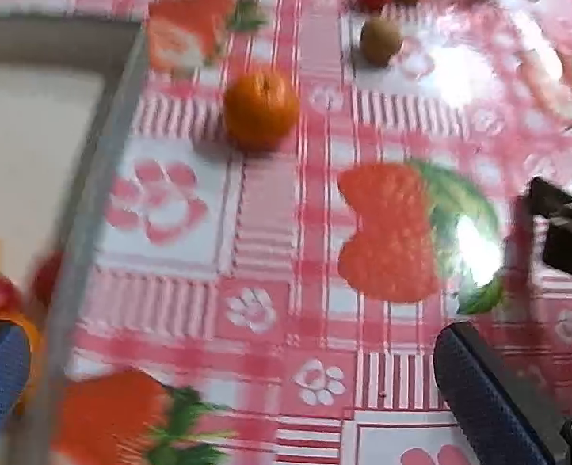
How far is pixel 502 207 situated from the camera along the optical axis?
23.9 centimetres

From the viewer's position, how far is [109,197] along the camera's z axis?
21.0 cm

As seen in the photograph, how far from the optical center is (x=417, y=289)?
0.698 ft

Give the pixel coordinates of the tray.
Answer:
(99,150)

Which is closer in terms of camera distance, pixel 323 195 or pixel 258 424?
pixel 258 424

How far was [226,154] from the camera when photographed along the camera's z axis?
0.236 metres

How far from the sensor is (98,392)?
17.6 centimetres

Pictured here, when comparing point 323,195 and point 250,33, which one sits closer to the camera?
point 323,195

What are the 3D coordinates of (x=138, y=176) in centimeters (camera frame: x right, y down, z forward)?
(-7.0, -2.6, 22.3)

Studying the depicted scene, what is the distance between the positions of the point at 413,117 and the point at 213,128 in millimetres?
111

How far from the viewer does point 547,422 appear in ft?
0.241

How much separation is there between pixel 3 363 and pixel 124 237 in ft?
0.400

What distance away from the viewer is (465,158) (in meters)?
0.252

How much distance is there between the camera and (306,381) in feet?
0.619

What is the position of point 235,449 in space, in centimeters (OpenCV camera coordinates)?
(-1.7, 8.3, 17.3)

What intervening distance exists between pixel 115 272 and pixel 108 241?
1.6cm

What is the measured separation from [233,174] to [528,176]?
165 mm

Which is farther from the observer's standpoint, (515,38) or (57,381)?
(515,38)
